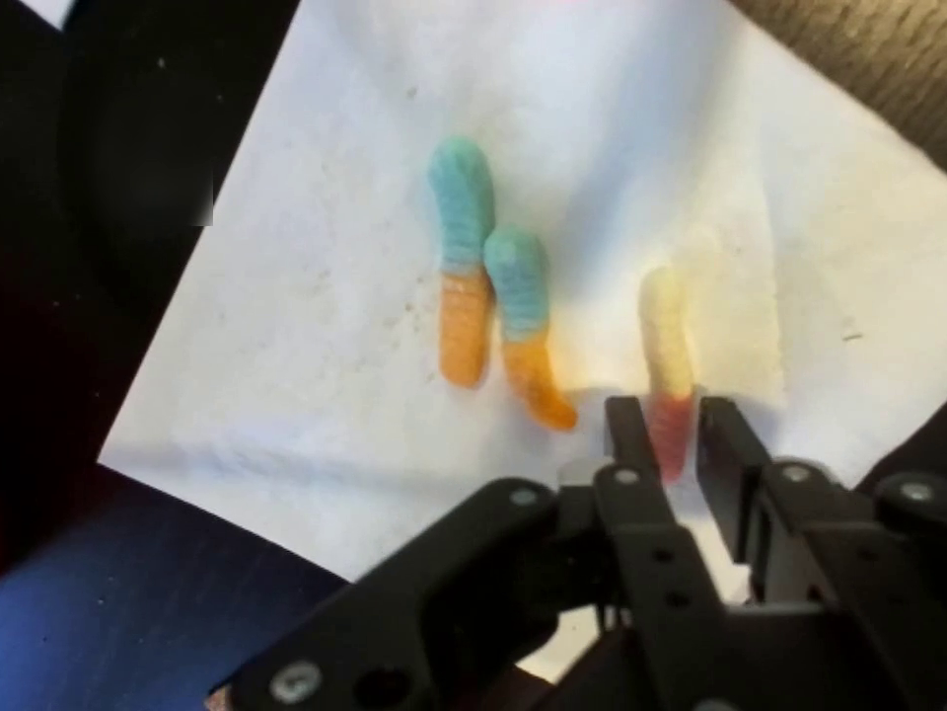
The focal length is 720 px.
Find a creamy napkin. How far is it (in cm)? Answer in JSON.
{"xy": [687, 156], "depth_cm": 15.5}
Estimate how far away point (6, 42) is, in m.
0.15
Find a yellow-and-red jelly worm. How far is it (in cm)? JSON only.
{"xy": [674, 386], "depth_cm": 17.3}
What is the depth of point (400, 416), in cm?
18.1
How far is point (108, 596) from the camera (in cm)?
20.5
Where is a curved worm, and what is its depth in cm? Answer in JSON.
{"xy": [459, 176], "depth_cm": 15.3}
